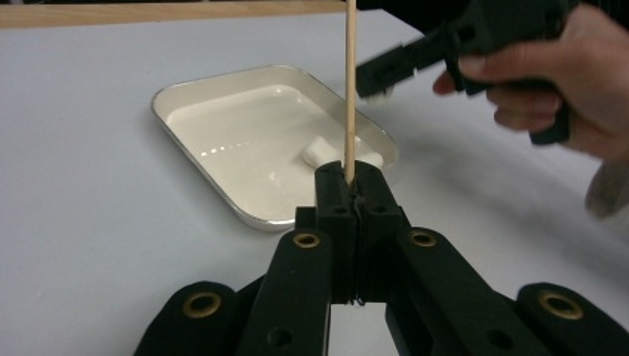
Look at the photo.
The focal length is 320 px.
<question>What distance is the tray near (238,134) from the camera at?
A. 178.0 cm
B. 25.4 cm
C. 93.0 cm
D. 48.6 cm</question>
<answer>B</answer>
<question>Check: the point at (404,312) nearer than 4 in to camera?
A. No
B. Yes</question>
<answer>B</answer>
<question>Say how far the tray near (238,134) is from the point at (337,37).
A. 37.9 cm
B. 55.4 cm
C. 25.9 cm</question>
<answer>C</answer>
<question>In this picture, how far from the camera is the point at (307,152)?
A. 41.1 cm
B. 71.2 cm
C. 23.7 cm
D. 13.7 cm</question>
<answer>C</answer>
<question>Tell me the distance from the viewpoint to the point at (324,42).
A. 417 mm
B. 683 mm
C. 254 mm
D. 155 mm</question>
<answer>A</answer>
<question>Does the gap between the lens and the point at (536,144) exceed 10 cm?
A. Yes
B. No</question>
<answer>A</answer>
